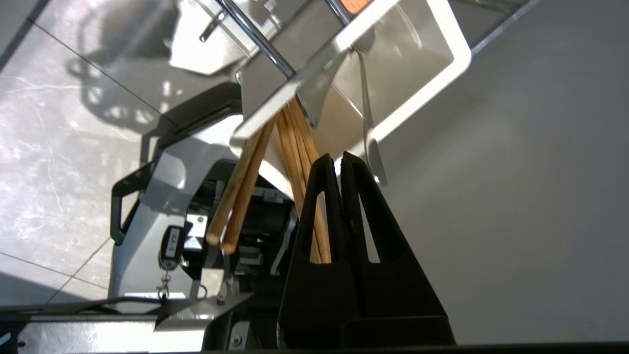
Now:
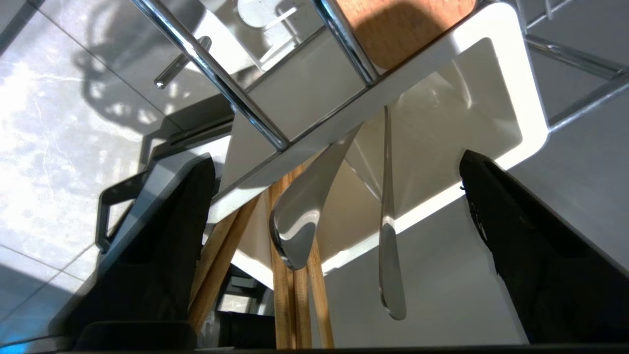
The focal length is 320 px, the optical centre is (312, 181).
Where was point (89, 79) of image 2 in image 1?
[86, 86]
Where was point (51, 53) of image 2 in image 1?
[50, 64]
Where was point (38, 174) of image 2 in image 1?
[43, 183]
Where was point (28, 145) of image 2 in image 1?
[33, 155]
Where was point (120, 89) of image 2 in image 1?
[116, 93]
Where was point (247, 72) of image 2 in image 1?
[233, 66]
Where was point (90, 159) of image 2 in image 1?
[92, 162]
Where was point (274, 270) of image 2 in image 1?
[290, 175]
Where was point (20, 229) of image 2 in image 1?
[30, 239]
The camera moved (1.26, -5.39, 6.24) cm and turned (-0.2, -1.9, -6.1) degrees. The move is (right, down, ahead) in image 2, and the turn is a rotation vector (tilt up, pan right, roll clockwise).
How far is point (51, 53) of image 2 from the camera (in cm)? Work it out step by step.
In image 1: (50, 64)
Lens distortion: small
Corrected for the turn = (50, 64) rotated by (0.2, 1.9, 6.1) degrees = (80, 40)
Shift in x = 80 - 51 = 29 px
Pixels from centre = 80 - 312 = -232 px
Depth = (focal length * move right - pixels from centre * move ahead) / shift = (320 * 1.26 - (-232) * 6.24) / 29 = (403.2 - (-1447.68)) / 29 = 1850.88 / 29 = 63.8 cm
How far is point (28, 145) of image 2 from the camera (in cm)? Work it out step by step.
In image 1: (33, 155)
Lens distortion: small
Corrected for the turn = (33, 155) rotated by (0.2, 1.9, 6.1) degrees = (55, 126)
Shift in x = 55 - 28 = 27 px
Pixels from centre = 55 - 312 = -257 px
Depth = (focal length * move right - pixels from centre * move ahead) / shift = (320 * 1.26 - (-257) * 6.24) / 27 = (403.2 - (-1603.68)) / 27 = 2006.88 / 27 = 74.3 cm
